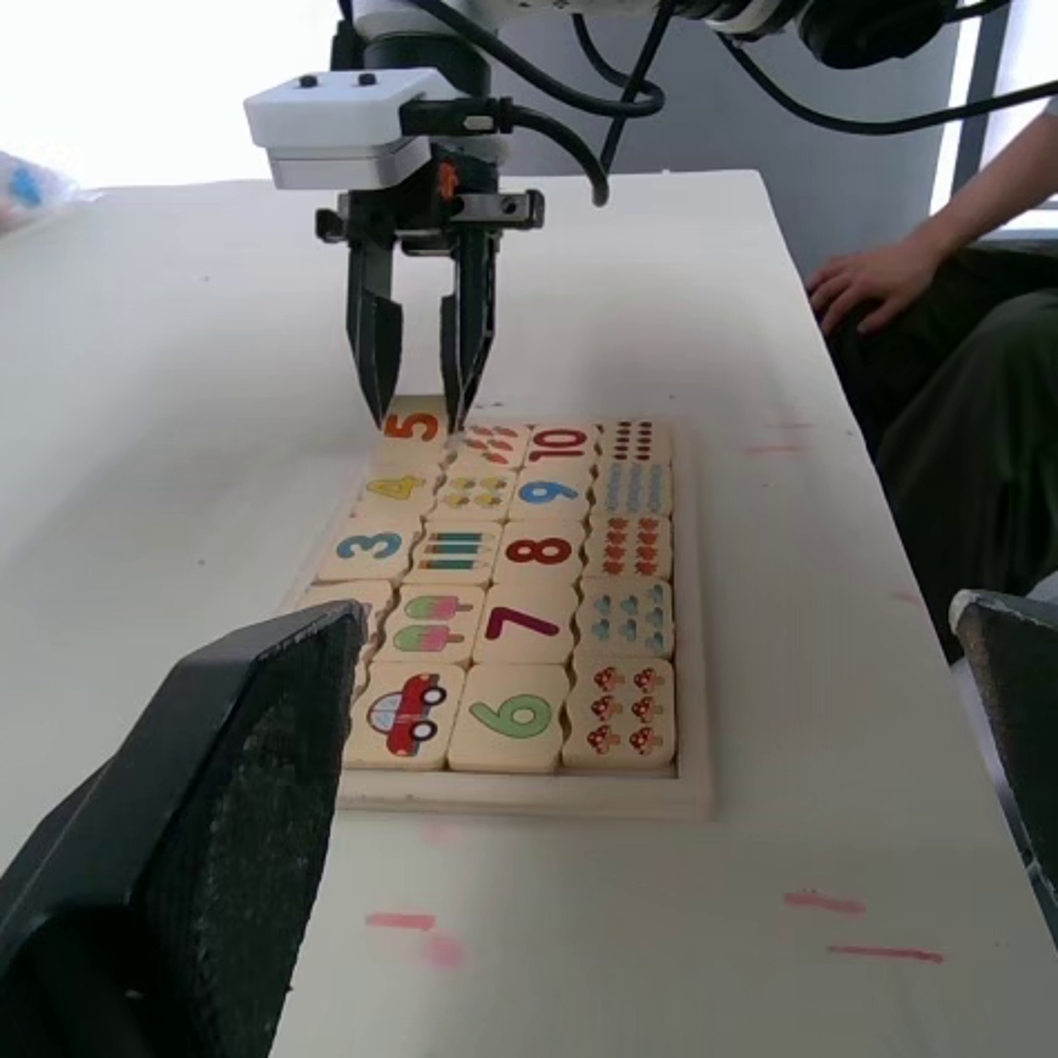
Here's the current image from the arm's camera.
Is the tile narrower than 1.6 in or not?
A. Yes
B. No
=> A
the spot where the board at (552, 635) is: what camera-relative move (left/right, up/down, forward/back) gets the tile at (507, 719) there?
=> 0 in to the right, 1 in up, 1 in forward
